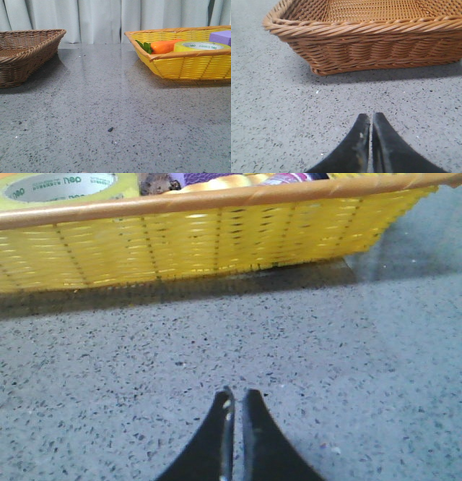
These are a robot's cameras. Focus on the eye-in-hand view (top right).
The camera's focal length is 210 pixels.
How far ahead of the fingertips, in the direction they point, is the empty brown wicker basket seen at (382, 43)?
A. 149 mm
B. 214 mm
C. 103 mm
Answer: C
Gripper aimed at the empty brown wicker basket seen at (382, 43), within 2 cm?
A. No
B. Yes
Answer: A
